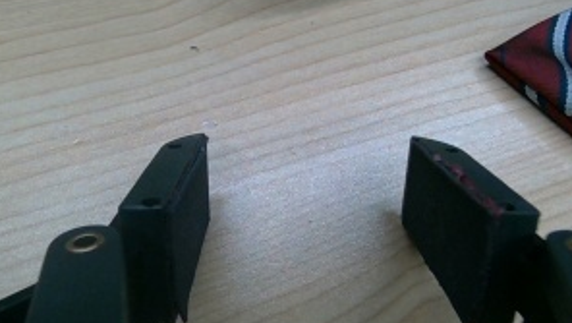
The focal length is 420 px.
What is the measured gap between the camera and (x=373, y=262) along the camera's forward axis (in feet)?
0.35

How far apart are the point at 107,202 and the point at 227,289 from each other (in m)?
0.04

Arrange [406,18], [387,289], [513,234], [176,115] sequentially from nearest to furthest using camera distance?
[513,234] < [387,289] < [176,115] < [406,18]

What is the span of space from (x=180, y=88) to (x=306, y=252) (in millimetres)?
63

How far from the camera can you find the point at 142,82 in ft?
0.42

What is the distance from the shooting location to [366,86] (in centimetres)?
13.1

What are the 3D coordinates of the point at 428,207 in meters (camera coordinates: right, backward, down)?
(0.028, -0.086, 0.009)

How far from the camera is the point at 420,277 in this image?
0.10 metres

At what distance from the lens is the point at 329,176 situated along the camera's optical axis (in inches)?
4.56

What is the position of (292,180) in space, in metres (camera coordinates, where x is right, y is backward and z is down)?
(0.002, -0.115, 0.005)

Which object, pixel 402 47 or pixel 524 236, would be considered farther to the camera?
pixel 402 47

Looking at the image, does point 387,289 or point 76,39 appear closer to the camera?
point 387,289

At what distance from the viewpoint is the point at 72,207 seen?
108 millimetres

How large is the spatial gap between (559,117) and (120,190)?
0.413 feet

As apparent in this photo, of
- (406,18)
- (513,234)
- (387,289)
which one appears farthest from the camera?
(406,18)

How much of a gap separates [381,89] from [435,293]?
0.06m

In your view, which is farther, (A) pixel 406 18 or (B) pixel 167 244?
(A) pixel 406 18

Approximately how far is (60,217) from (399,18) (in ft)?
0.40

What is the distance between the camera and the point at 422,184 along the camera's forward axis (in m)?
0.09

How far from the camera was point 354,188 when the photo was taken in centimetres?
11.4

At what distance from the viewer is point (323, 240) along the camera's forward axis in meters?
0.11

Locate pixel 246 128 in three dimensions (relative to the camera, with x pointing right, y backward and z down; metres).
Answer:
(-0.012, -0.122, -0.010)

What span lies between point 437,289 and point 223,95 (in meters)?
0.08
